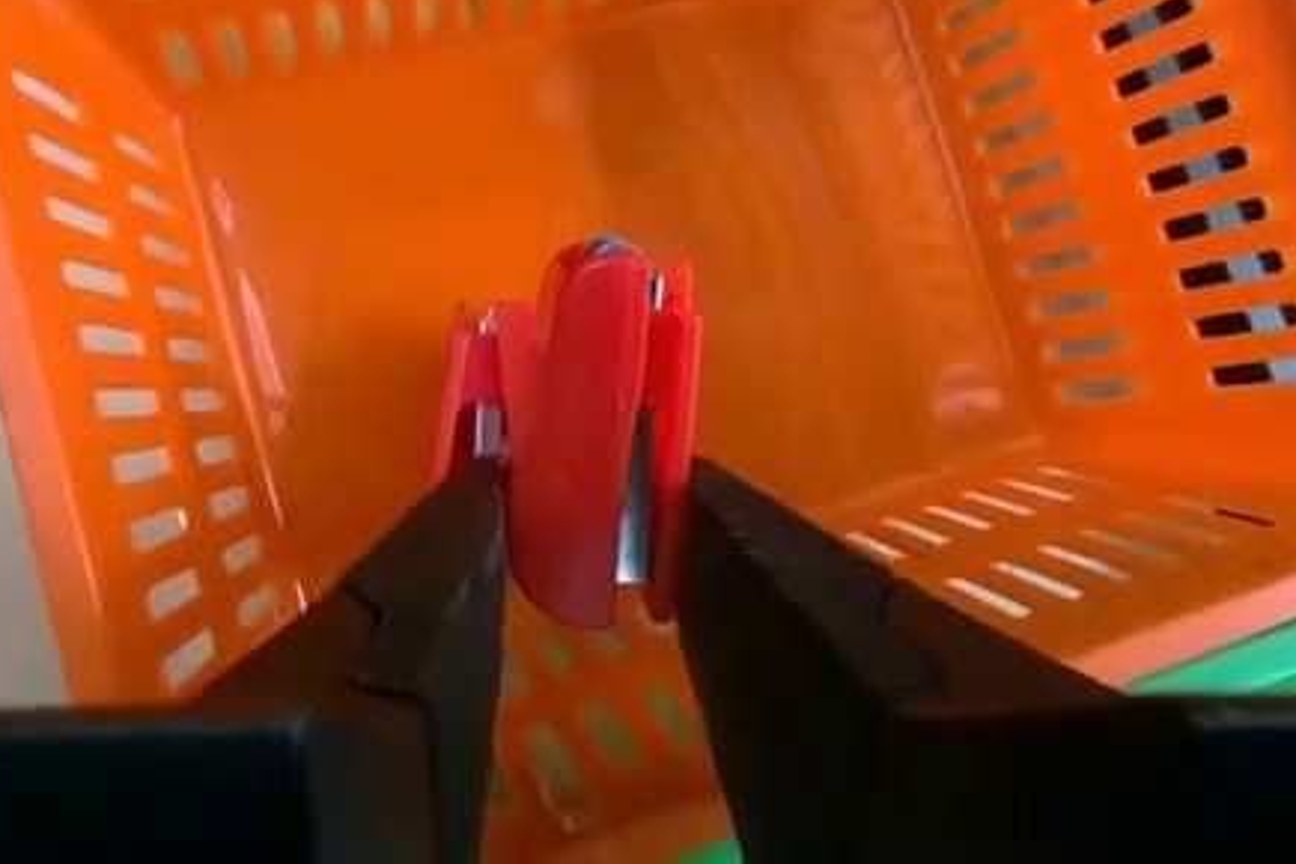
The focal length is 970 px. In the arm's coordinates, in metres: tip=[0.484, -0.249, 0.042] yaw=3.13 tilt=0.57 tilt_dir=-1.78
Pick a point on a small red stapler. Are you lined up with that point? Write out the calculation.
Small red stapler: pixel (579, 421)
Spot straight below the gripper: (603, 492)
Error right in the image ≈ -0.006 m
Error up in the image ≈ 0.007 m
Image right, in the arm's axes = (cos(yaw), sin(yaw)) = (cos(3.13), sin(3.13)) = (-1.000, 0.012)
Image up, in the arm's axes = (-sin(yaw), cos(yaw)) = (-0.012, -1.000)
Move = error right × image right + error up × image up = -0.006 × (-1.000, 0.012) + 0.007 × (-0.012, -1.000) = (0.006, -0.007) m
Target = tip + move = (0.484, -0.249) + (0.006, -0.007) = (0.490, -0.256) m
Length of the move = √(0.006² + (-0.007)²) = 0.009 m
Lined up (within 0.02 m)? 0.009 < 0.02, so yes
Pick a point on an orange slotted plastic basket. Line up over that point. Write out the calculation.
Orange slotted plastic basket: pixel (135, 150)
Spot straight below the gripper: (603, 492)
Error right in the image ≈ -0.059 m
Error up in the image ≈ 0.044 m
Image right, in the arm's axes = (cos(yaw), sin(yaw)) = (cos(3.13), sin(3.13)) = (-1.000, 0.012)
Image up, in the arm's axes = (-sin(yaw), cos(yaw)) = (-0.012, -1.000)
Move = error right × image right + error up × image up = -0.059 × (-1.000, 0.012) + 0.044 × (-0.012, -1.000) = (0.058, -0.045) m
Target = tip + move = (0.484, -0.249) + (0.058, -0.045) = (0.542, -0.294) m
Length of the move = √(0.058² + (-0.045)²) = 0.073 m
Already lined up (within 0.02 m)? 0.073 ≥ 0.02, so no
